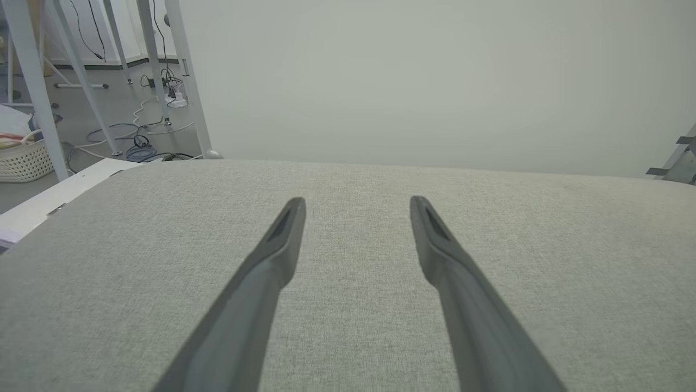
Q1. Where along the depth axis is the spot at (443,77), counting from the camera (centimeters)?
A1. Estimated at 53.9 centimeters.

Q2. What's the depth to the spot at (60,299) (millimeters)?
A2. 201 millimeters, roughly.

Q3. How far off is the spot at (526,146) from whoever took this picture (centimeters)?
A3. 61.8 centimeters, roughly.

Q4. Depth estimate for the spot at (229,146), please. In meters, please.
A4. 0.664 meters, roughly.

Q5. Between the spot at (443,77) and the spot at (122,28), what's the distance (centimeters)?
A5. Close to 292.8 centimeters.

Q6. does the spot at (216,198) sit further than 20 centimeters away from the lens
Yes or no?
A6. yes

